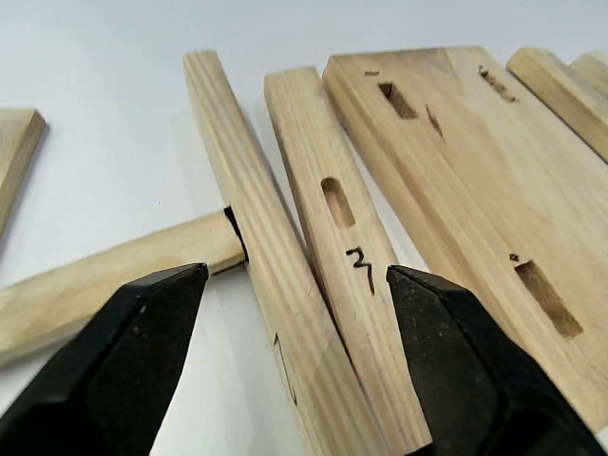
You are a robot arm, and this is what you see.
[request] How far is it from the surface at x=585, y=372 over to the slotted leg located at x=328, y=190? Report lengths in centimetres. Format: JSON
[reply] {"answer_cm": 14.0}
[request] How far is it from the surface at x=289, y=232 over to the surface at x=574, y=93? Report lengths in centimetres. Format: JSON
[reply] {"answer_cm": 27.0}
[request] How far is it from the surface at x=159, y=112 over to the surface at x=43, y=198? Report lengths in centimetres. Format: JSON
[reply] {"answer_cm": 8.1}
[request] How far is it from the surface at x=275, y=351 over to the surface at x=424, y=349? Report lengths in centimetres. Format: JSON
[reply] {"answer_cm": 6.6}
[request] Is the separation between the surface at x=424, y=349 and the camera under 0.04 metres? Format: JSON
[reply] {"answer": false}
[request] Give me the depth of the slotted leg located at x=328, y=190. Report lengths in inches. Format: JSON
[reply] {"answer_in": 6.0}
